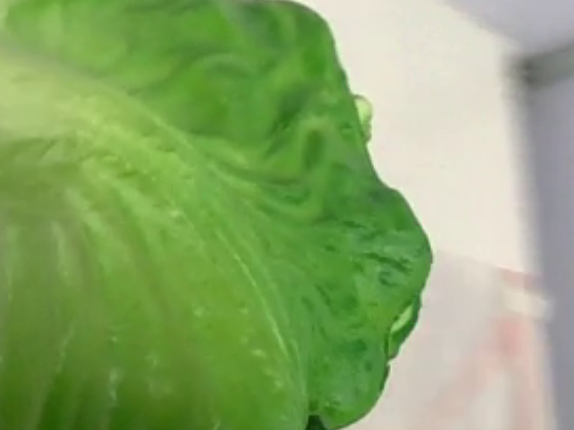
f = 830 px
Prompt: Quick check: how far is the spot at 501,165 from the lettuce leaf near 1,197? Roughly is fine.
Response: Looks like 81 cm.

Prompt: What's the distance from my viewpoint to the lettuce leaf near 1,197? Roughly is fine.
Response: 10 cm from the camera.

Prompt: Range to the spot at 473,43? Roughly is fine.
Response: About 89 cm from the camera.

